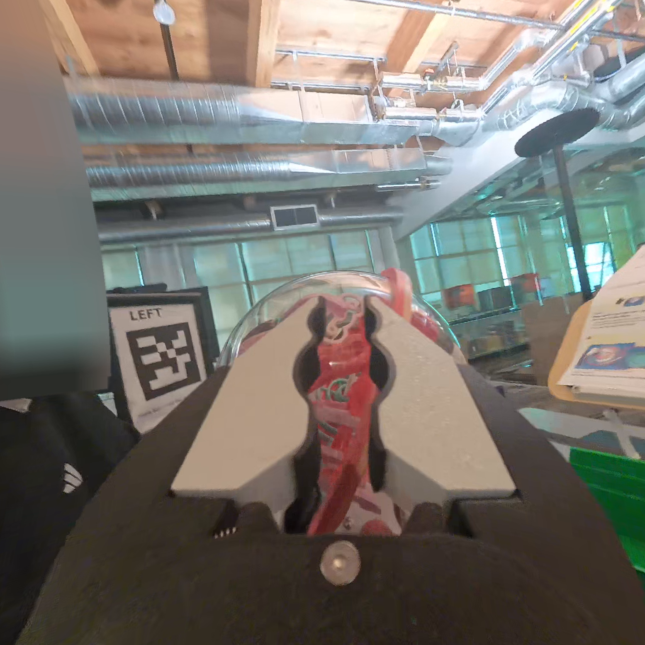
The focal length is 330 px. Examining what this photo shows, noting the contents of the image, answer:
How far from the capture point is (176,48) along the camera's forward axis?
2757mm

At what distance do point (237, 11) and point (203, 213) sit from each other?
283.4cm

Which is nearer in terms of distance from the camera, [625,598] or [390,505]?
[625,598]

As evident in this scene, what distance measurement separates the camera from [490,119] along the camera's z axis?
3230mm

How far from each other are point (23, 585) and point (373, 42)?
150.81 inches

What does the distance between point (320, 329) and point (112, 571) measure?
0.290 feet

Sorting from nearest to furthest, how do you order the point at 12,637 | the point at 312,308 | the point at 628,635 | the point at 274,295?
the point at 628,635, the point at 312,308, the point at 274,295, the point at 12,637

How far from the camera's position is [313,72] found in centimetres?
320.9

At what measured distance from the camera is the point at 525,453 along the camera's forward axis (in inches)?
2.63

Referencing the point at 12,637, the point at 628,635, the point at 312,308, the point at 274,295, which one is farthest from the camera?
the point at 12,637

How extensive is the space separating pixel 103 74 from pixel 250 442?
3.928 metres

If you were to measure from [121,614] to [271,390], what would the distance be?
0.048m

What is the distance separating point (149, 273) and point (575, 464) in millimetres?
5339

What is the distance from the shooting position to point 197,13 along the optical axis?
251.2 cm

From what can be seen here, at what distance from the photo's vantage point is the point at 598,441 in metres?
0.696

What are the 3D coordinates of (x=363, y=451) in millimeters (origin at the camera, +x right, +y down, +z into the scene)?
(17, 54, 135)

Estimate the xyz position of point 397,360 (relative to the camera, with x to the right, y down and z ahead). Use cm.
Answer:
(2.2, 1.1, 9.5)

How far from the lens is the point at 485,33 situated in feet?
10.032

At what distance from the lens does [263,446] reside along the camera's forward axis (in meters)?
0.071

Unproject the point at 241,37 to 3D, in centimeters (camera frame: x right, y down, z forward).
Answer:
(-62.5, -222.4, 274.8)

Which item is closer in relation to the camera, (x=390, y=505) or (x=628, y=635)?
(x=628, y=635)

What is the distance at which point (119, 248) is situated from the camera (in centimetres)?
469.1
